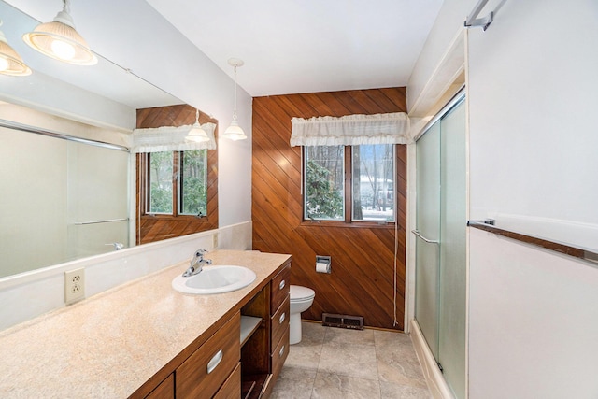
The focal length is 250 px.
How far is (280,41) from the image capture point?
1.79 metres

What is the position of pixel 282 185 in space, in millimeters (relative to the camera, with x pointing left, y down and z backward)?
(178, -153, -2717)

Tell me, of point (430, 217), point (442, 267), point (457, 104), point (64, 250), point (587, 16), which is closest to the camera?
point (587, 16)

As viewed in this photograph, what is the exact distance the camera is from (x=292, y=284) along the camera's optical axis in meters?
2.67

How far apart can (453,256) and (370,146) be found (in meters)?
1.46

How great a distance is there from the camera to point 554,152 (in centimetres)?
61

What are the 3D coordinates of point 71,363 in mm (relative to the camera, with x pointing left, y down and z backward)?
(624, 449, -685)

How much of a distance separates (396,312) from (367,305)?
281 millimetres

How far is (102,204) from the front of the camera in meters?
1.22

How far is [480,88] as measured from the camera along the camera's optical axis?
0.96 m

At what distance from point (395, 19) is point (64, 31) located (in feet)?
5.47

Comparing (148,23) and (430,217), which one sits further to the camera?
(430,217)

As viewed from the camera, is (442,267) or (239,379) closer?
(239,379)

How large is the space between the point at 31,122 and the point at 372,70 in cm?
222

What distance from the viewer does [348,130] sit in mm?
2516

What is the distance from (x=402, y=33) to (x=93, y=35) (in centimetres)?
177

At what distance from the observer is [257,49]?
188 centimetres

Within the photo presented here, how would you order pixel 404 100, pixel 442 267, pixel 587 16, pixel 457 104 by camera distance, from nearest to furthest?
pixel 587 16 < pixel 457 104 < pixel 442 267 < pixel 404 100

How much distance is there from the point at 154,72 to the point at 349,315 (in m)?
2.62

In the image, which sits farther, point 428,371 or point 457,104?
point 428,371

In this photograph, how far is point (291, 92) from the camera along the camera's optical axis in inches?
103

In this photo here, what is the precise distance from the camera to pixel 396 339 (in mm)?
2334

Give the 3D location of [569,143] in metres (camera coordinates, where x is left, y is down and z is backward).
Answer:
(-0.61, -0.13, -0.56)
